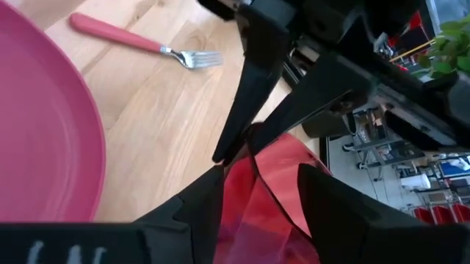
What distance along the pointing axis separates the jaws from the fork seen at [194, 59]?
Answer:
~24cm
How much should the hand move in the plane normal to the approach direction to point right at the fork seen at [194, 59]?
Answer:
left: 7cm, then up: 4cm
